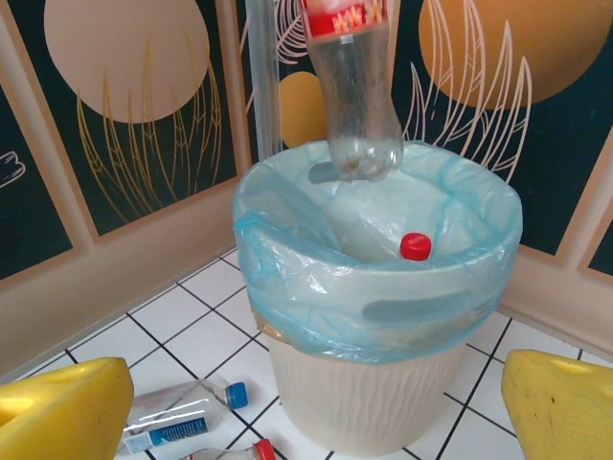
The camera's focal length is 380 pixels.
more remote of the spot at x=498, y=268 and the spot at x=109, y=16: the spot at x=109, y=16
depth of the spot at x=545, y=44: 46.7 cm
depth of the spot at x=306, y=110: 76.5 cm
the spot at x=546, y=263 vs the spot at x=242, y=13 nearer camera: the spot at x=546, y=263
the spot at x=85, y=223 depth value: 61.5 cm
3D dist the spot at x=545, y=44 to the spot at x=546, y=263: 31.4 cm
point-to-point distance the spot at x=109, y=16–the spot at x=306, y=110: 36.9 cm
